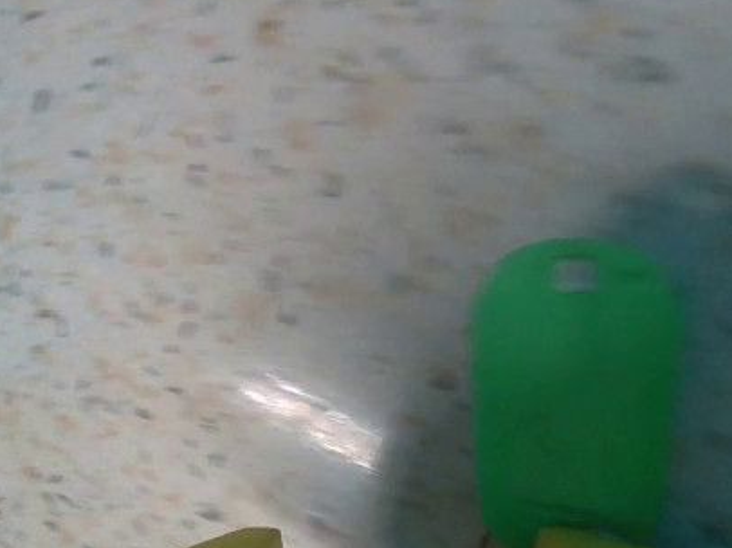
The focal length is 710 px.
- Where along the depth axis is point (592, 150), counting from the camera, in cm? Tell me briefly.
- Close to 8.8 centimeters.
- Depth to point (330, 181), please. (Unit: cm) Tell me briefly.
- I'd estimate 10.3 centimeters.
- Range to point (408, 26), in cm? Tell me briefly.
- Close to 9.6 centimeters.
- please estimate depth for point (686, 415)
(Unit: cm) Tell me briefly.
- The depth is 8.5 centimeters.
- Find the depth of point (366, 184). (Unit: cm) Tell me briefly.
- Approximately 10.1 centimeters.
